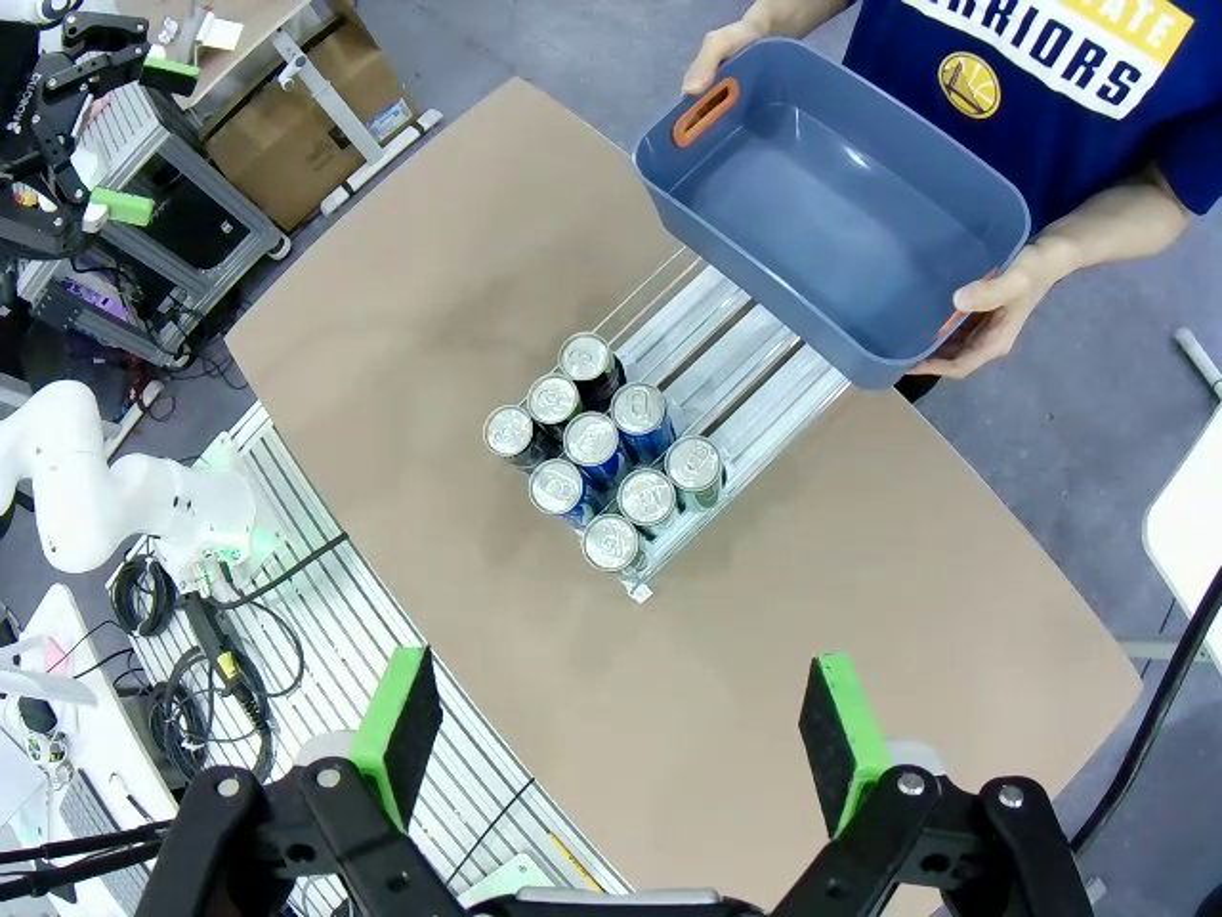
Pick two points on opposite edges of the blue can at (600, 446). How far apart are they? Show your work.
True size: about 4.9 cm
Endpoints: (579, 467), (618, 430)
Apparent size = sqrt((618 - 579)^2 + (467 - 430)^2) = 54 px
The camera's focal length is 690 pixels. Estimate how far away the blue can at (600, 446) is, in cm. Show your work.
Depth = focal length * true size / apparent size = 690 * 4.9 / 54 = 62.6 cm
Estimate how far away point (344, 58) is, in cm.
163.4
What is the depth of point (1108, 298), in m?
1.551
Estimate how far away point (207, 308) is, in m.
1.866
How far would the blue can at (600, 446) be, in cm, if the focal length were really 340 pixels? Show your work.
Depth = focal length * true size / apparent size = 340 * 4.9 / 54 = 30.9 cm
